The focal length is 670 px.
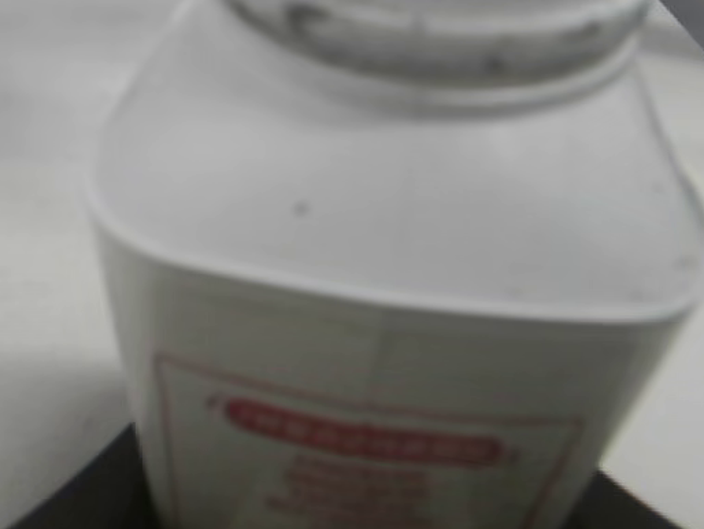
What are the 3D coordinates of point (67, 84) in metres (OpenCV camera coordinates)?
(-0.094, -0.060, 0.217)

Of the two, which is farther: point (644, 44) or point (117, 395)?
point (644, 44)

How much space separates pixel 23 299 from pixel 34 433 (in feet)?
0.118

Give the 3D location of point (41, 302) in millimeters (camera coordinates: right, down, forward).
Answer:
(-72, 9, 154)

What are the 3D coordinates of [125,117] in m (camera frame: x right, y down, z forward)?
(-0.071, -0.046, 0.206)

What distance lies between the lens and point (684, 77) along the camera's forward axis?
1.018 ft

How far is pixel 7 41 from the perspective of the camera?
229 millimetres

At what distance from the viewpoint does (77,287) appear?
15.9 cm

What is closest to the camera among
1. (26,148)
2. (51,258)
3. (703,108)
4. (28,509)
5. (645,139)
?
(28,509)

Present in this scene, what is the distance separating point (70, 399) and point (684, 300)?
16.1cm

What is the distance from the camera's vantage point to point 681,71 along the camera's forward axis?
31.5cm

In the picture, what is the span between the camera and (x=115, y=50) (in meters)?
0.238

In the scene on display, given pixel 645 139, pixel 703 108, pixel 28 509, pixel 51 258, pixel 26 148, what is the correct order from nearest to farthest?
pixel 28 509 < pixel 51 258 < pixel 26 148 < pixel 645 139 < pixel 703 108

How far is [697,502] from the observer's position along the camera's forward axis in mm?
152

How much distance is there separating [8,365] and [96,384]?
0.019 meters

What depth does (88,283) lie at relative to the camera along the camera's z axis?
160mm

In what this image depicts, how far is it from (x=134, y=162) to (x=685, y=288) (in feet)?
0.524

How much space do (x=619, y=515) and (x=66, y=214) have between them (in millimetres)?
148

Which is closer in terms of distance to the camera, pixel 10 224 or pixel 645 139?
pixel 10 224

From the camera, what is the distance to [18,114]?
20.1cm

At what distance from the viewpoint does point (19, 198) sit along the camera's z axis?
6.93 inches

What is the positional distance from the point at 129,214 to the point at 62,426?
0.187 feet
